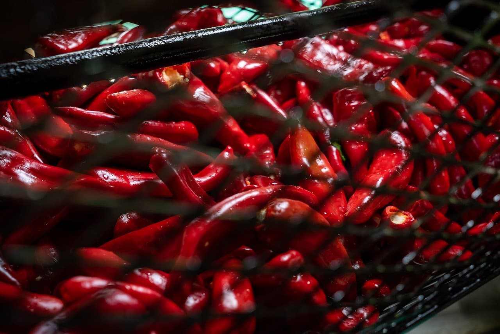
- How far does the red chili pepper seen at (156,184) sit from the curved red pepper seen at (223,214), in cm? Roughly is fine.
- about 7 cm
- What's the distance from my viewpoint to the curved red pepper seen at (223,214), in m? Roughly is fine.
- about 0.33 m
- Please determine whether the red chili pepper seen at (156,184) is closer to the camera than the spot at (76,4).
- no
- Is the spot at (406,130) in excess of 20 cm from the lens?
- yes
